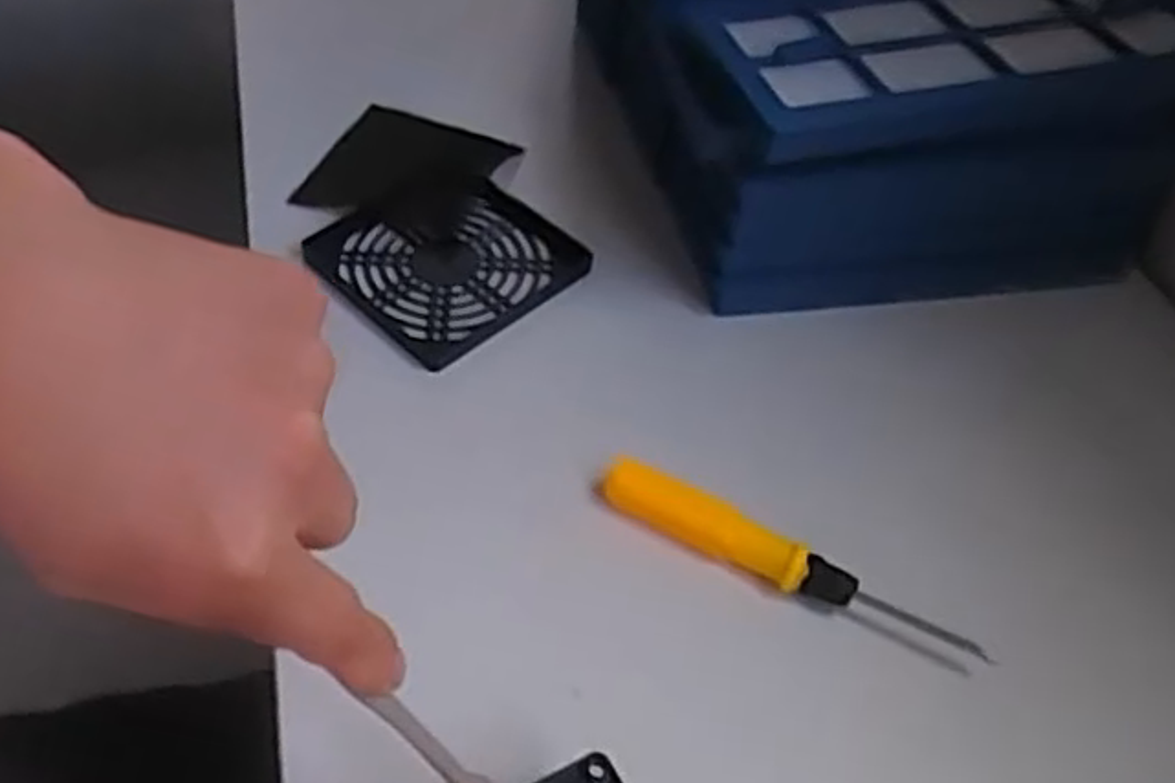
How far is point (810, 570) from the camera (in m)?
0.376
